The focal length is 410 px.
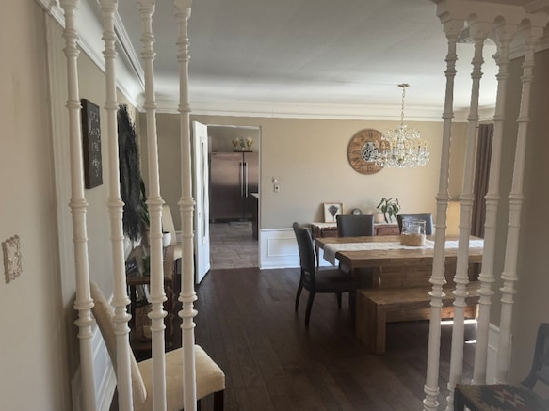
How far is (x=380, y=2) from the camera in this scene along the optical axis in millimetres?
1985

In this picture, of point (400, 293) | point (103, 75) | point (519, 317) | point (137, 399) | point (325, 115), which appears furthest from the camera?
point (325, 115)

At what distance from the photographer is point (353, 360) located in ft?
10.2

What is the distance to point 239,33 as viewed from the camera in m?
2.51

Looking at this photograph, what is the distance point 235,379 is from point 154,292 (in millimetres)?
1502

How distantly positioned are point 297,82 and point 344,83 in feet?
1.58

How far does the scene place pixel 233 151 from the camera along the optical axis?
9.64 meters

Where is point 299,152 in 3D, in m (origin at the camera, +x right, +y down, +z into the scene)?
(0.36, -0.75, 5.76)

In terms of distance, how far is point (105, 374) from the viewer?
2448mm

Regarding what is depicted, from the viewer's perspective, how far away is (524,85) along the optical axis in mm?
1887

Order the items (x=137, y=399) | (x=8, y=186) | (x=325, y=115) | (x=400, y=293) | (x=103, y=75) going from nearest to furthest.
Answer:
(x=8, y=186), (x=137, y=399), (x=103, y=75), (x=400, y=293), (x=325, y=115)

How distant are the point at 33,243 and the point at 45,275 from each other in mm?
164

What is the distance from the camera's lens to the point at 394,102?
5527 mm

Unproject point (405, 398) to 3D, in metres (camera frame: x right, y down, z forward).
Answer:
(0.85, 1.26, 2.61)

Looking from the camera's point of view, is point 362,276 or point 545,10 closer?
point 545,10

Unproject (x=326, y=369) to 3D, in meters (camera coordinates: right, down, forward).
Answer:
(0.38, 1.21, 2.97)

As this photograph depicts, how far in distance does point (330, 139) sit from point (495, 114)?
4.01 meters

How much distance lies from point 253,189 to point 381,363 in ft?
23.6

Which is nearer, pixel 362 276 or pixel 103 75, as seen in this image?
pixel 103 75

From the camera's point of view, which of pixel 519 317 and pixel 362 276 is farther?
pixel 362 276

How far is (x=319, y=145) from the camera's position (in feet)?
19.1

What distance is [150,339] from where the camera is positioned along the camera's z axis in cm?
314

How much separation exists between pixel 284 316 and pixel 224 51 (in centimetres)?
248
